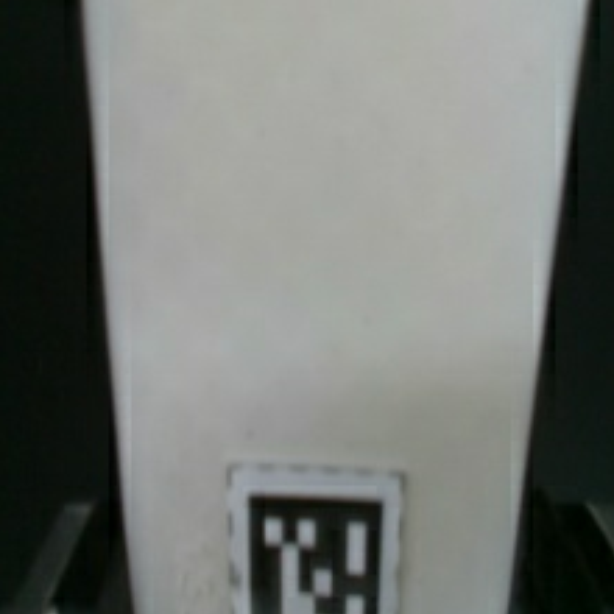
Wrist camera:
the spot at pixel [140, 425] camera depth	2 inches
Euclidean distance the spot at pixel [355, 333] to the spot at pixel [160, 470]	1 inch
